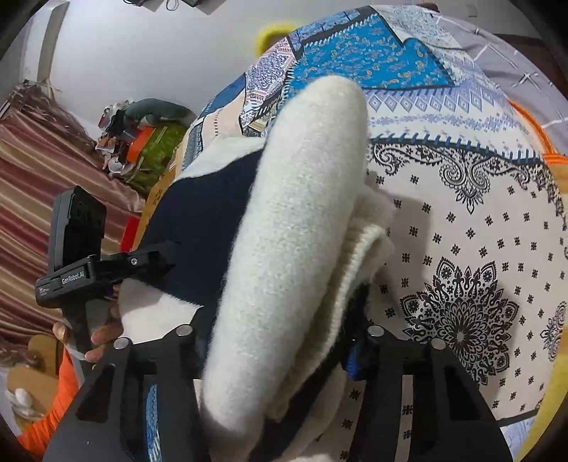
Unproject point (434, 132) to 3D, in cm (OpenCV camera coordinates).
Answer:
(13.1, -8.7, 13.3)

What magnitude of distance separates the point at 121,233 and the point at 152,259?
173.4 cm

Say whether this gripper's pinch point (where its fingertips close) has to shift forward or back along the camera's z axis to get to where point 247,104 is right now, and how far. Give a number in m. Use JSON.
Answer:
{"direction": "forward", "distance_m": 0.302}

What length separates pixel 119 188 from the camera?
5.016 ft

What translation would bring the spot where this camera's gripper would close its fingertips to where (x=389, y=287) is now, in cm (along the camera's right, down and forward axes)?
(7.2, -0.3, -0.2)

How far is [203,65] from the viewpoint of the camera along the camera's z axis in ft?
3.413

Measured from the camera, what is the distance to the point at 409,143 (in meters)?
0.136

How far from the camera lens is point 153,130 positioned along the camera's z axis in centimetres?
130.2

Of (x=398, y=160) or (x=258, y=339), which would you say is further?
(x=398, y=160)

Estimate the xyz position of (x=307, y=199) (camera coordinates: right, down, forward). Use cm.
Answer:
(0.8, -1.0, 6.0)

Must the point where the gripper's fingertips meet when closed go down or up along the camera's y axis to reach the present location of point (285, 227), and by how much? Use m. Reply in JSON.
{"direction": "up", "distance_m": 0.039}

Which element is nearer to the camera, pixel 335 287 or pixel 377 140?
pixel 335 287

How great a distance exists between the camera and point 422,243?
125 mm

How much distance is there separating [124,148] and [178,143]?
47.2 cm

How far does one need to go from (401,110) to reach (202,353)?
0.820 feet

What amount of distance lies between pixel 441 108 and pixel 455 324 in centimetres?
19.8

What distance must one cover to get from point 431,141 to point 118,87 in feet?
6.523

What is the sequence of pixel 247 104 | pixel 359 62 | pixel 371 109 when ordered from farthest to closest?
pixel 247 104 > pixel 359 62 > pixel 371 109

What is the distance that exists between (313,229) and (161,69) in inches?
66.53

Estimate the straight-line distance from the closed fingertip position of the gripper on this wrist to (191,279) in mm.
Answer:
67

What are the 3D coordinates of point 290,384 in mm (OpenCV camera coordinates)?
(5, 55, 68)

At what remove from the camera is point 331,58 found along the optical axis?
0.295 metres

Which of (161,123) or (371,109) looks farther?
(161,123)

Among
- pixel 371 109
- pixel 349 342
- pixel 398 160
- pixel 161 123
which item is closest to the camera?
pixel 349 342

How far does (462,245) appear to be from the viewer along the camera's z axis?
0.110m

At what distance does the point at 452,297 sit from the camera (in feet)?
0.352

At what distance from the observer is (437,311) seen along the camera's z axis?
0.107 m
